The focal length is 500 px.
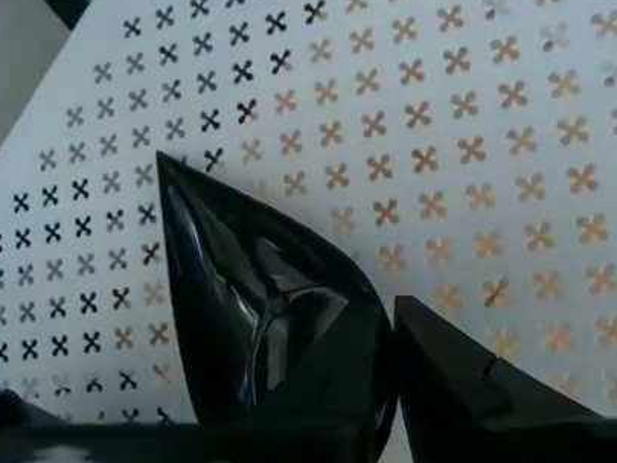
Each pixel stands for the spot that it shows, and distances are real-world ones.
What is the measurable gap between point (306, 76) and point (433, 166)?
0.137 ft

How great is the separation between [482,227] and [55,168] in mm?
127

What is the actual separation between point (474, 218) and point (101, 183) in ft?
0.351

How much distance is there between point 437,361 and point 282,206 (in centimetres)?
6.9

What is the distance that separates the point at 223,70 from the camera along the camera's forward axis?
140mm

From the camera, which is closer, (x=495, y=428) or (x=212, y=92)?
(x=495, y=428)

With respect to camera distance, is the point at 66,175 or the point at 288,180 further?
the point at 66,175

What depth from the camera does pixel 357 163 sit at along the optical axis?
0.125m

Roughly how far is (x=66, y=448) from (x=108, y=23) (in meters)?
0.149

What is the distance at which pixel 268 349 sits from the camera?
0.119 metres

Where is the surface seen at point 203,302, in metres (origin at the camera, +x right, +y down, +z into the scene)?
(-0.026, 0.018, 0.127)

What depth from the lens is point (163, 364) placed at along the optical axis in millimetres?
139

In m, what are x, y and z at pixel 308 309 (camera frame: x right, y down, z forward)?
(0.000, 0.019, 0.118)

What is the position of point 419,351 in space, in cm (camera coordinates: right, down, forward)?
(1.8, 2.0, 8.0)

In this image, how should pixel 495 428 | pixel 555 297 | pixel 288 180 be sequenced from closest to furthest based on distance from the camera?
pixel 495 428 < pixel 555 297 < pixel 288 180

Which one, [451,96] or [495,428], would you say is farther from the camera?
[451,96]

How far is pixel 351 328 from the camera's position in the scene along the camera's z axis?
86 mm

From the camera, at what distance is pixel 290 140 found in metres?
0.132

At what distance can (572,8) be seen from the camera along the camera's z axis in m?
0.110

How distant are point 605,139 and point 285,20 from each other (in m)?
0.086

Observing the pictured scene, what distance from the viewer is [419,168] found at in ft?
0.390

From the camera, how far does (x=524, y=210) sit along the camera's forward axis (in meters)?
0.109

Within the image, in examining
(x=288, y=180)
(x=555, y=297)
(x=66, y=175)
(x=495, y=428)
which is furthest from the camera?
(x=66, y=175)
